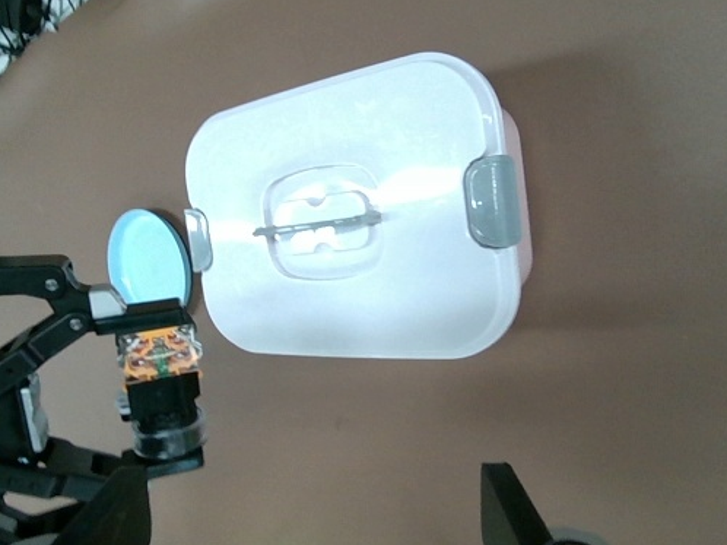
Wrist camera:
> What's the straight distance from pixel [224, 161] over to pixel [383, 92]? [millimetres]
approximately 184 mm
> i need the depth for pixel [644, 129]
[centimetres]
approximately 48.8 cm
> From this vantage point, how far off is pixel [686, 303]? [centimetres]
approximately 49.3 cm
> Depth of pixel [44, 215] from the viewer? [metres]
approximately 1.014 m
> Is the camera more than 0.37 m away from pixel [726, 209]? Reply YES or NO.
YES
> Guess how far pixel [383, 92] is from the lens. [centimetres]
approximately 43.9 cm
